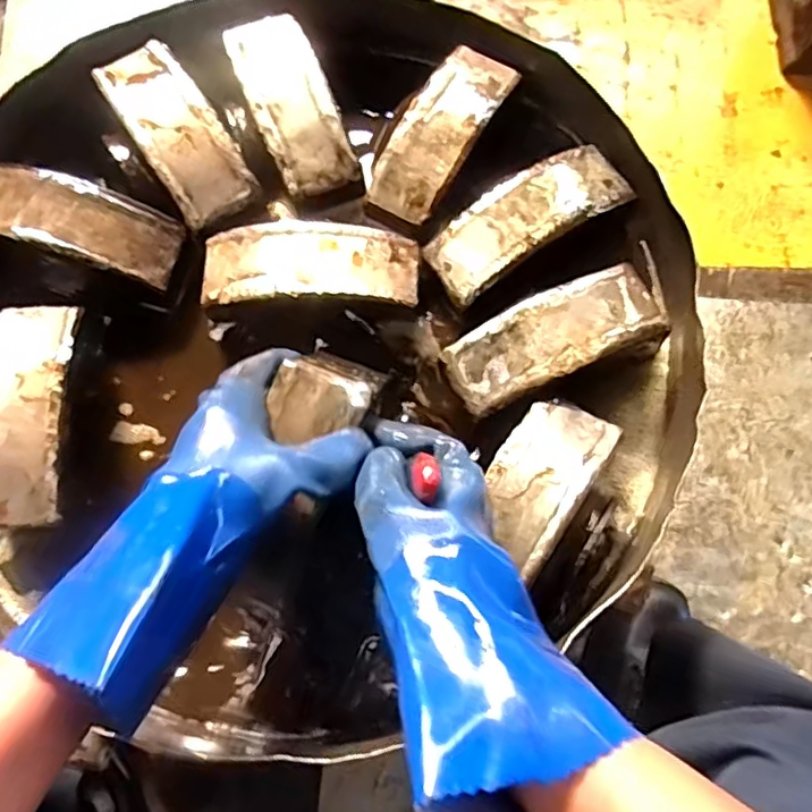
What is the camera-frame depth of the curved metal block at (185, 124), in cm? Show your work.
Opposite edges: (126, 54), (232, 215)
Actual size parallel to the image plane ≈ 15.0 cm
Size in pixels = √((232 − 126)² + (215 − 54)²) = 193 px
Focal length ≈ 680 px
Distance = focal length × actual size / size in pixels = 680 × 15.0 / 193 = 52.8 cm
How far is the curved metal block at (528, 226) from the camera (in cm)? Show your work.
Opposite edges: (437, 275), (609, 163)
Actual size parallel to the image plane ≈ 15.3 cm
Size in pixels = √((609 − 437)² + (275 − 163)²) = 205 px
Distance = focal length × actual size / size in pixels = 680 × 15.3 / 205 = 50.8 cm
